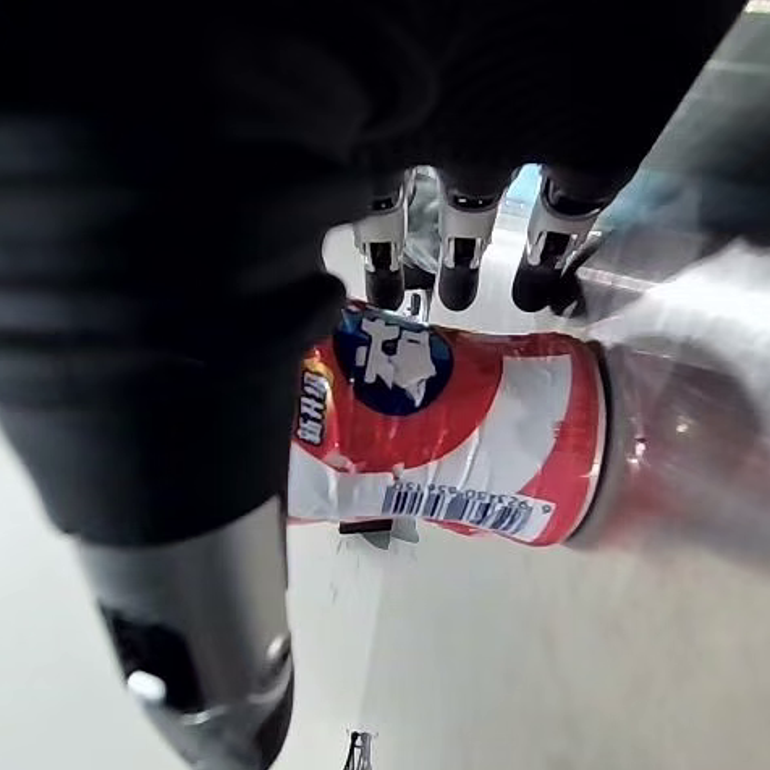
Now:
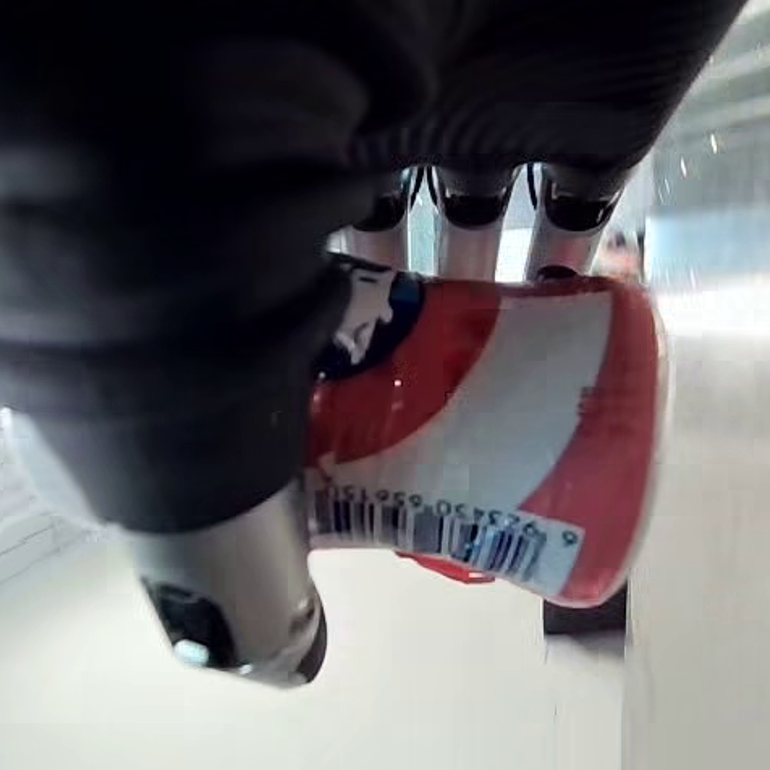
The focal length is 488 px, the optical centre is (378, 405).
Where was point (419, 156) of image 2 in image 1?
on the gripper
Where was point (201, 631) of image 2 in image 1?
on the gripper
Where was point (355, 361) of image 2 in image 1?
moved
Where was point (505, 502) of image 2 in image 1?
moved
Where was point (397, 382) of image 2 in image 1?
moved
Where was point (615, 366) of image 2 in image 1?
moved
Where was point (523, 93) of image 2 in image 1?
on the gripper
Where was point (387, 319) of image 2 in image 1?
moved
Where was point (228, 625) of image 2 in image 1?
on the gripper
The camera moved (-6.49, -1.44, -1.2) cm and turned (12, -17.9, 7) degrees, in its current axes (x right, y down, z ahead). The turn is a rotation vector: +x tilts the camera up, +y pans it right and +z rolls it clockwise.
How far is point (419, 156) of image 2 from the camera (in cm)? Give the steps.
In image 1: it moves with the camera, so can't triangulate
Depth ≈ 7.2 cm
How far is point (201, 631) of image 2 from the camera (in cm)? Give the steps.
In image 1: it moves with the camera, so can't triangulate
Depth ≈ 7.4 cm
